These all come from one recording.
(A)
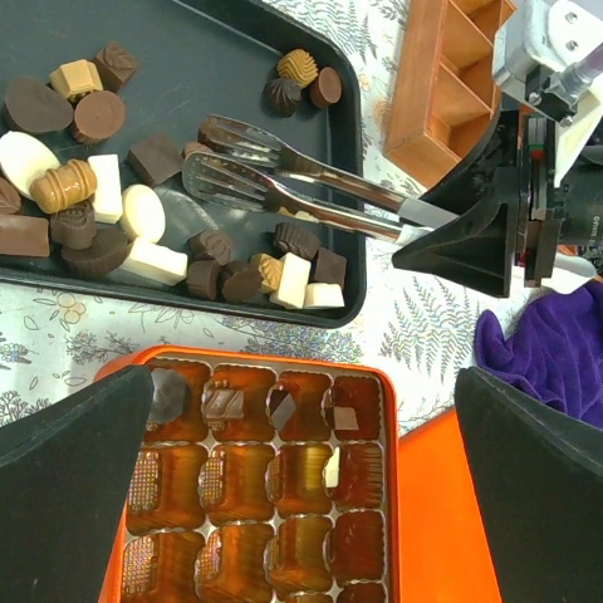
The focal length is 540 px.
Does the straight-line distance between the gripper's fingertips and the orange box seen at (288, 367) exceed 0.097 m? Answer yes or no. Yes
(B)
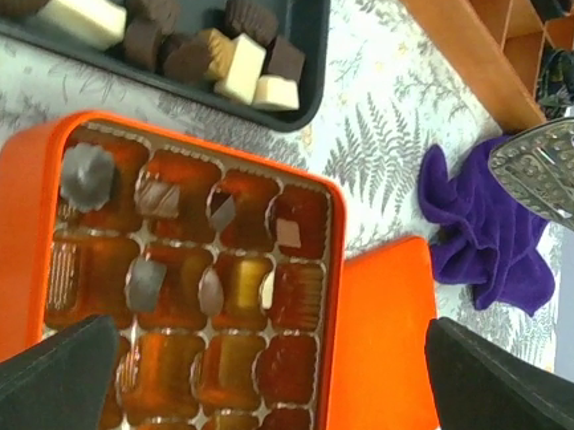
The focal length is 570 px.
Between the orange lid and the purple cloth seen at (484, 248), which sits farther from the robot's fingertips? The purple cloth
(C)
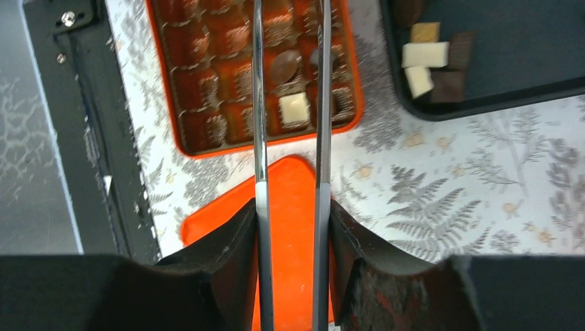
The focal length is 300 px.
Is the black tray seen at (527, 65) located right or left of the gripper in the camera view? Right
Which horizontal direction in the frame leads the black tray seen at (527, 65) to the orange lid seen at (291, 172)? Left
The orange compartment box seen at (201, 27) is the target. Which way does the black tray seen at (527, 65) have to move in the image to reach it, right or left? Left
